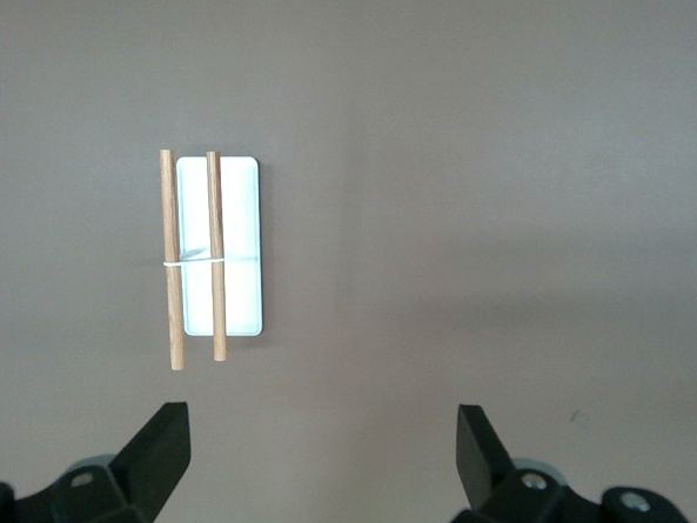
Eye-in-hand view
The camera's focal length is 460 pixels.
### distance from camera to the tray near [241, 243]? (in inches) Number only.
24.1

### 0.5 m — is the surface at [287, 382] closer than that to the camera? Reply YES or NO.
NO

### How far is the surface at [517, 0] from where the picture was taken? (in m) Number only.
0.584

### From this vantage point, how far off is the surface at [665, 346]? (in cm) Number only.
63.9

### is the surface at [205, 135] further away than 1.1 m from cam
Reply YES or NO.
NO

